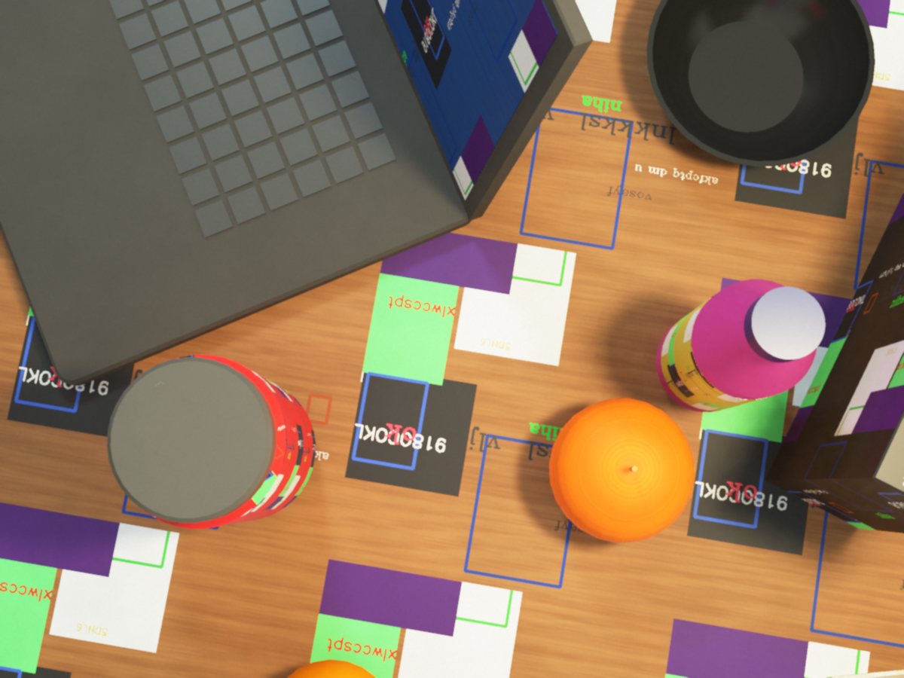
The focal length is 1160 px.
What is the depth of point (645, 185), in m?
0.64
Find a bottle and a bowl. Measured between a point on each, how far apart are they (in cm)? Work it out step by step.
Bottle: at (740, 346), depth ≈ 49.6 cm
Bowl: at (761, 74), depth ≈ 64.6 cm
Gap in the image plane ≈ 15.7 cm
Depth gap = 64.6 − 49.6 = 15.0 cm
Straight-line distance = √(gap in the image plane² + depth gap²) = √(15.7² + 15.0²) = 21.7 cm
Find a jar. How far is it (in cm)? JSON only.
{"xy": [209, 443], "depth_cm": 48.8}
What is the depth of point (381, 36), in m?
0.64
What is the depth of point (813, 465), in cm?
54.8
